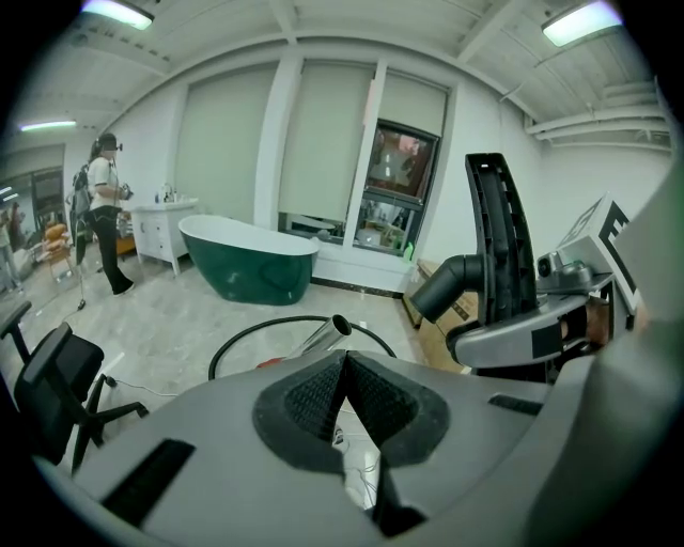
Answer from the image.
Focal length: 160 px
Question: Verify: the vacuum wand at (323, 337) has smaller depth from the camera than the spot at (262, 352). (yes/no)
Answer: yes

